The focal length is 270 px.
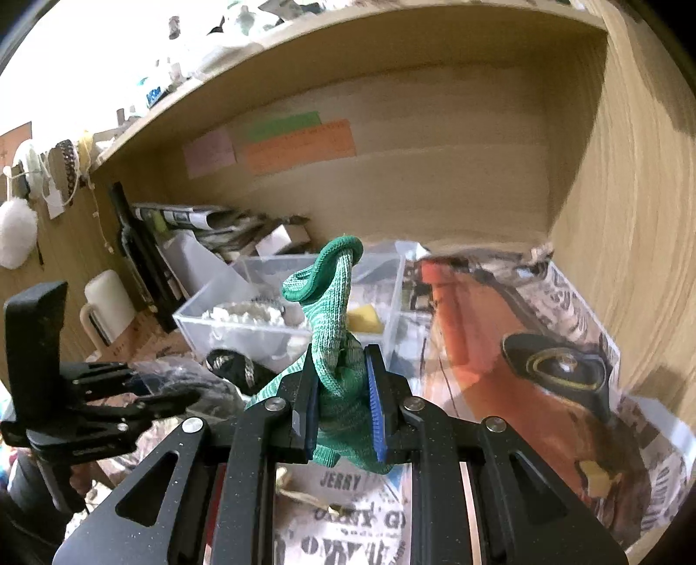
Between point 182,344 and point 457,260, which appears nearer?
point 182,344

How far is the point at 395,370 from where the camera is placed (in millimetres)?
267

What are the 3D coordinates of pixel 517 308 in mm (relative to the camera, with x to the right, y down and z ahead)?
(231, 29, 300)

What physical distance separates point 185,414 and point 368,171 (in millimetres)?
409

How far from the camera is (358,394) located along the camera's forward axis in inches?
3.88

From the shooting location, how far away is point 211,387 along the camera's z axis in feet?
0.567

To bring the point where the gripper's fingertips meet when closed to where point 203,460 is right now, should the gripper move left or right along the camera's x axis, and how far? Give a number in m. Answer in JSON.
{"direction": "left", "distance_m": 0.038}

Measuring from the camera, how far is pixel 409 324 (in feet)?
1.074

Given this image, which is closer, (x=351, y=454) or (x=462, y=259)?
(x=351, y=454)

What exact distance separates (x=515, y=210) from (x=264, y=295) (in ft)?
1.450

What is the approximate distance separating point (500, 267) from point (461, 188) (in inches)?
5.99

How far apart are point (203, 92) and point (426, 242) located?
404 millimetres

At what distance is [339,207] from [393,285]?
0.168 meters

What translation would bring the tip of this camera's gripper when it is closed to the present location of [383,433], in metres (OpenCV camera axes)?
(0.010, 0.005, -0.063)

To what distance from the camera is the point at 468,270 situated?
42.6 centimetres

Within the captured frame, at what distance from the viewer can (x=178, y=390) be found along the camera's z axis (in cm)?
16.2

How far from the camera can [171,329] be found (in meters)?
0.418

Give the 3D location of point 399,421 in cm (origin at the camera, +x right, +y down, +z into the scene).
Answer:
(1.7, 4.0, 7.2)

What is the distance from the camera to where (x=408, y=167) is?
1.257ft

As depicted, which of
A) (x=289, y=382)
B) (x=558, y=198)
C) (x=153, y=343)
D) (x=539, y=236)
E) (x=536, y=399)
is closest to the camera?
(x=289, y=382)

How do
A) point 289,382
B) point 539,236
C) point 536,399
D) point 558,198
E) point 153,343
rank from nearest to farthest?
1. point 289,382
2. point 536,399
3. point 558,198
4. point 539,236
5. point 153,343

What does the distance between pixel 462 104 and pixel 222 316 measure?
436 mm

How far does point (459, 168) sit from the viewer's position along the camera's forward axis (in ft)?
1.167

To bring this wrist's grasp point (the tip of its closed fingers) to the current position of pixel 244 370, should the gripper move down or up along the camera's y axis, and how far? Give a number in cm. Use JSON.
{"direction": "down", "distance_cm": 3.8}

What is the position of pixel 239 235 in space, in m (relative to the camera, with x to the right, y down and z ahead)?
(-0.177, -0.089, 0.429)

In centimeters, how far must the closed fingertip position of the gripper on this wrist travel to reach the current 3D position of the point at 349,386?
3.2

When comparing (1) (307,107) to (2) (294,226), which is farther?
(2) (294,226)
